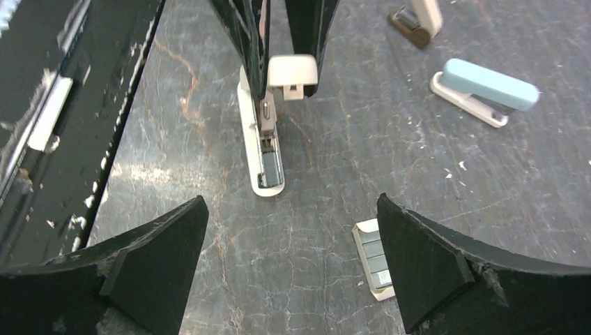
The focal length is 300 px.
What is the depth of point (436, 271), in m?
0.088
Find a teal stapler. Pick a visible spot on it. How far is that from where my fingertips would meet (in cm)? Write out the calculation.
Where the fingertips would meet: at (290, 202), depth: about 15.0 cm
Teal stapler: at (472, 86), depth: about 33.6 cm
Forward = object depth - fingertip depth = 33.6 - 15.0 = 18.6 cm
Right of the fingertips: about 20.3 cm
Down from the fingertips: about -10.8 cm
Distance = sqrt(forward^2 + right^2 + down^2) = sqrt(18.6^2 + 20.3^2 + (-10.8)^2) = 29.6 cm
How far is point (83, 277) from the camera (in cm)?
6.2
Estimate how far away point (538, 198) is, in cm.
34.8
